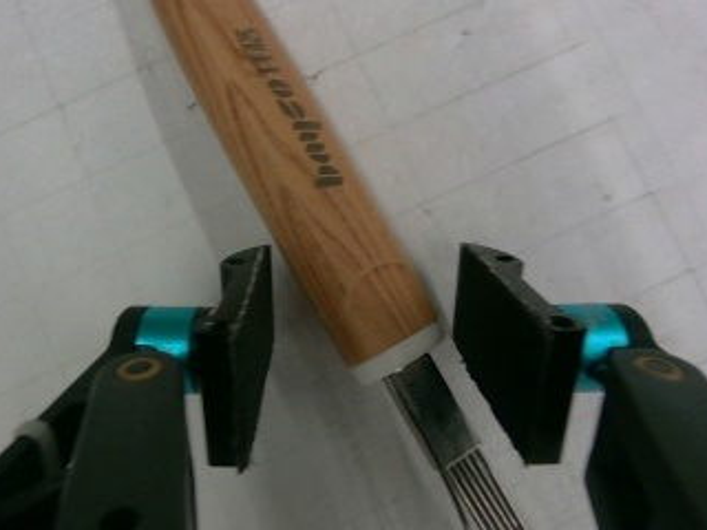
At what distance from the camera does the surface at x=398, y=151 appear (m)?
0.112 m

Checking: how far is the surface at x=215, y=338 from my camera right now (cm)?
6.2 cm

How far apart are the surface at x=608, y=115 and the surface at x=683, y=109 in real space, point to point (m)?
0.017 m

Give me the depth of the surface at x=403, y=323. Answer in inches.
3.4 in

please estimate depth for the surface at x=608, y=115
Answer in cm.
11.5 cm

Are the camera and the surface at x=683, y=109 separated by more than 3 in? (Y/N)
Y

